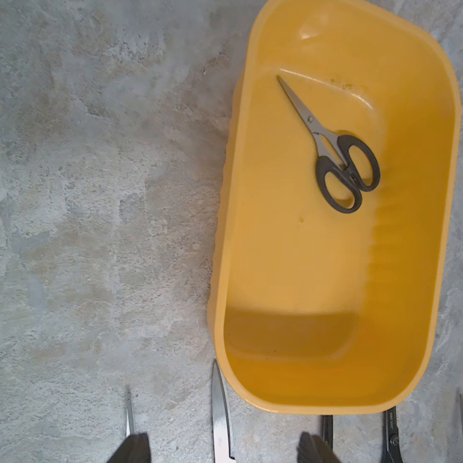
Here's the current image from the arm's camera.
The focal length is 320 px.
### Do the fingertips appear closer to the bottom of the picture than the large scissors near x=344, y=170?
Yes.

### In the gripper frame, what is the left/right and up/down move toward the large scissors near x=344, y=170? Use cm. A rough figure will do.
The gripper should go 10 centimeters to the right and 3 centimeters up.

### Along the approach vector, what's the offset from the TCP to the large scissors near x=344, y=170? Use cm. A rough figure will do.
20 centimeters along the approach axis.

